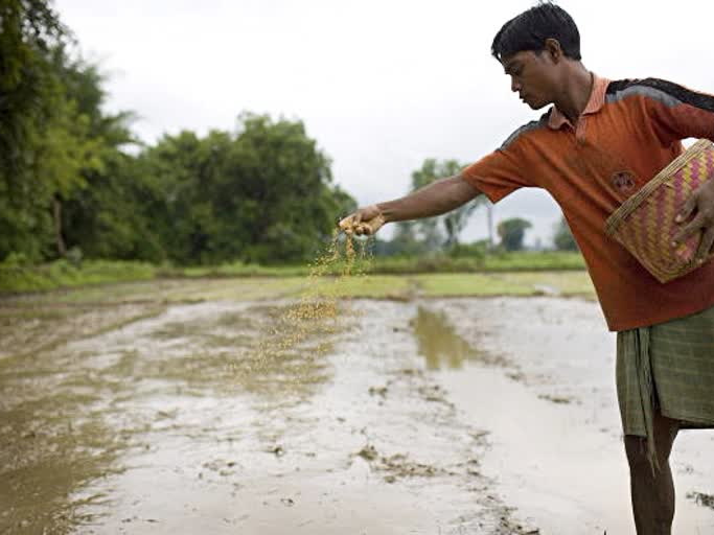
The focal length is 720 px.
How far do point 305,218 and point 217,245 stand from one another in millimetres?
5373

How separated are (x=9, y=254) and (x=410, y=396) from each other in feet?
68.1

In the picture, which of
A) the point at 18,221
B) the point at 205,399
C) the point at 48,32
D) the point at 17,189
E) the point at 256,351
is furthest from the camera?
the point at 18,221

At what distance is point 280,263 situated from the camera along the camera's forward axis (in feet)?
135

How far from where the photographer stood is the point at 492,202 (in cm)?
227

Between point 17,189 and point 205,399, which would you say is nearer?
point 205,399

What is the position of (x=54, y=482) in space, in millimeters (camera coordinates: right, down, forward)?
(-1382, 983, 3299)

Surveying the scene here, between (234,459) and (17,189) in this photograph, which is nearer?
(234,459)

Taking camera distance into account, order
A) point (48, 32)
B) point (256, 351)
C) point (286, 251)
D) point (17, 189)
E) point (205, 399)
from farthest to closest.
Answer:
point (286, 251) > point (17, 189) > point (48, 32) > point (256, 351) > point (205, 399)

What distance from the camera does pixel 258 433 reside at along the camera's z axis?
13.6 ft

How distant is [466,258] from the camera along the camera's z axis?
35.3m

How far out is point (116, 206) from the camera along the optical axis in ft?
113

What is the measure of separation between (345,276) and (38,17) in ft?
29.3

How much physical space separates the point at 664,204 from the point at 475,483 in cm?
181

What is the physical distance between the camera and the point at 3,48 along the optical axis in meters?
10.2

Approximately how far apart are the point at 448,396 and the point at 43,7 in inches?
308

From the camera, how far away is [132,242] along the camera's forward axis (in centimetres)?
3772

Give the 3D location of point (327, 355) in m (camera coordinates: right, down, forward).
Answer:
(-0.30, 0.91, 7.38)

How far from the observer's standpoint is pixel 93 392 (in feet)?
18.5

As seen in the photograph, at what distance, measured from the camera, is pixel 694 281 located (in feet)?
5.97

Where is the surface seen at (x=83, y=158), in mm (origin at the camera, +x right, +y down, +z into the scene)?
(-9561, -3814, 25165)

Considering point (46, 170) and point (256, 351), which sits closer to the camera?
point (256, 351)

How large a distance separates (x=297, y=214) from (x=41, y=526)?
40.0 meters
